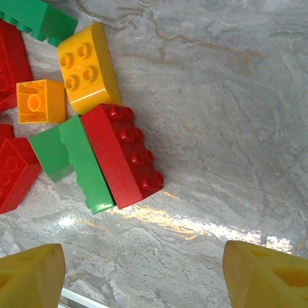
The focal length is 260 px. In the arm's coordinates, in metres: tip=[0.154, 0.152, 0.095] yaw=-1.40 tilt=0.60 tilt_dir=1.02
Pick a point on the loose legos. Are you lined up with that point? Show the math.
Loose legos: at (121, 158)
Spot straight below the gripper: (201, 204)
Offset right in the picture ≈ -0.038 m
Offset up in the picture ≈ 0.032 m
Picture right, in the arm's axes = (cos(yaw), sin(yaw)) = (cos(-1.40), sin(-1.40)) = (0.170, -0.985)
Picture up, in the arm's axes = (-sin(yaw), cos(yaw)) = (0.985, 0.170)
Move = offset right × picture right + offset up × picture up = -0.038 × (0.170, -0.985) + 0.032 × (0.985, 0.170) = (0.025, 0.043) m
Target = tip + move = (0.154, 0.152) + (0.025, 0.043) = (0.179, 0.195) m
Length of the move = √(0.025² + 0.043²) = 0.050 m
Lined up (within 0.02 m)? 0.050 ≥ 0.02, so no
